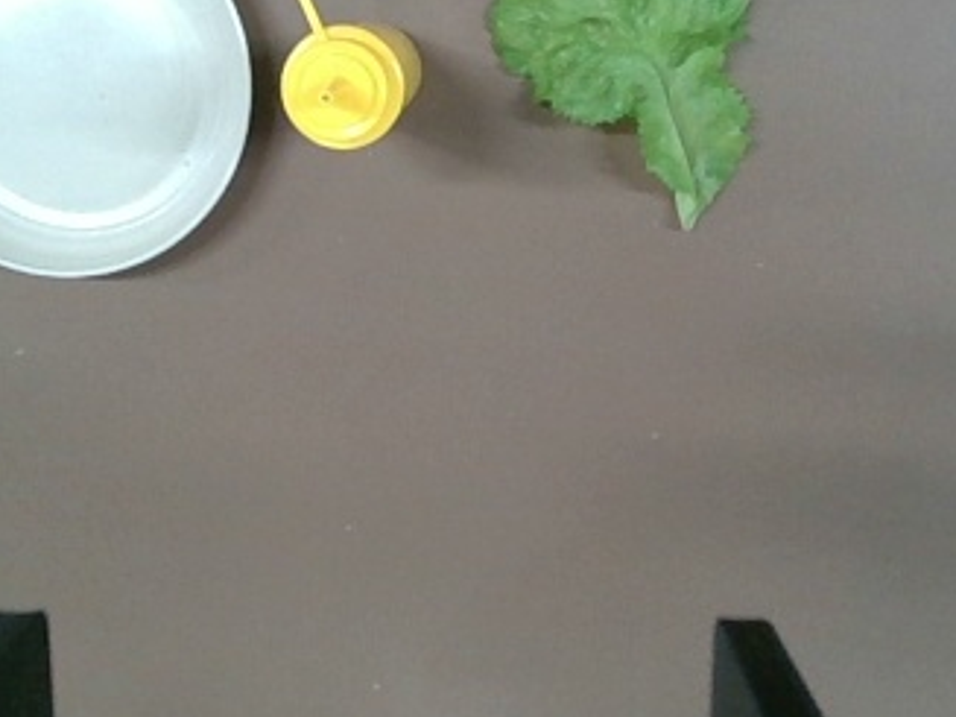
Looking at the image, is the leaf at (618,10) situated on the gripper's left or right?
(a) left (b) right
b
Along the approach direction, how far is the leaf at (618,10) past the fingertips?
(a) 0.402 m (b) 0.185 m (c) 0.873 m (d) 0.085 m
a
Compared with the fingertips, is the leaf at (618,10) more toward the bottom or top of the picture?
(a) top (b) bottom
a
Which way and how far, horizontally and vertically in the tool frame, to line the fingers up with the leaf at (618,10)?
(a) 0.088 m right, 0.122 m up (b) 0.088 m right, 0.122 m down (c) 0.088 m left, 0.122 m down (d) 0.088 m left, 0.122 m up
a
